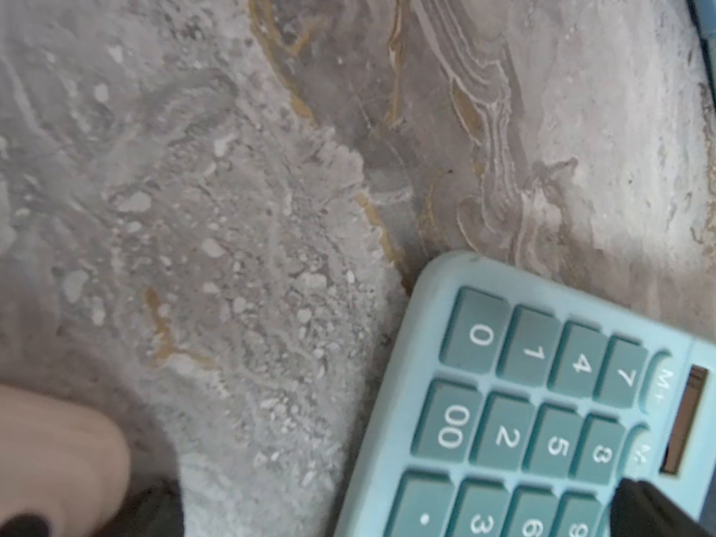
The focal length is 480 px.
Input: How far do the fingertips need to slide left or right to match up with the light blue calculator at (543, 393)?
Output: right by 3.9 cm
Input: The light blue calculator at (543, 393): still ahead of the fingertips after they advance 6 cm in the direction they face?
Output: no
